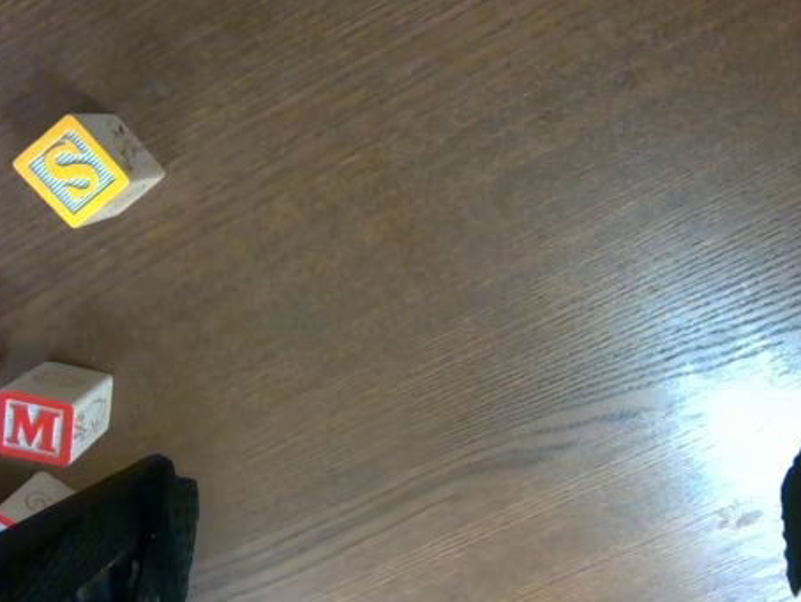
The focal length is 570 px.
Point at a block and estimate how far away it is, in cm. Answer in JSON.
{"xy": [89, 168], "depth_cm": 20.6}
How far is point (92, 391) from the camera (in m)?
0.245
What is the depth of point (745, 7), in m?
0.230
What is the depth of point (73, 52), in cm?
22.2
